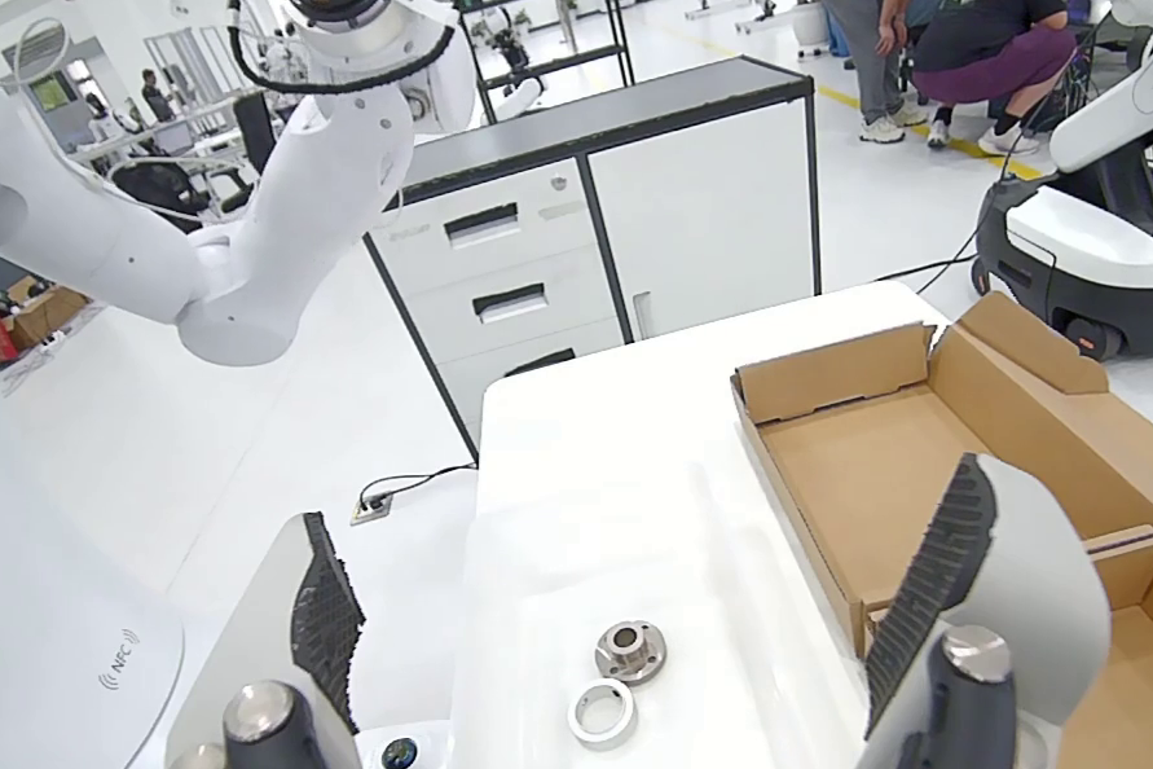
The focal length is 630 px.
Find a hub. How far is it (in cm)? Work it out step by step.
Position in the image: (628, 645)
Edge pixels: (600, 639), (662, 664)
Apparent span = √((662 - 600)² + (664 - 639)²) = 67 px
Real span ≈ 5.1 cm
Distance from the camera = focal length · real span / apparent span = 630 · 5.1 / 67 = 48.0 cm
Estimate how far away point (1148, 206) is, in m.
1.612
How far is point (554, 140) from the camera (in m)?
0.964
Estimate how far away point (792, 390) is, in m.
0.655
